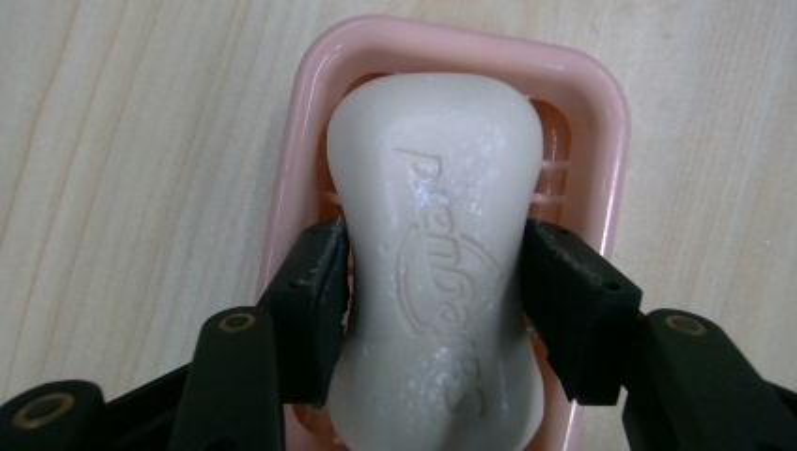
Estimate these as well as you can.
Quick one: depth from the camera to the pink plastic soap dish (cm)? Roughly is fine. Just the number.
10
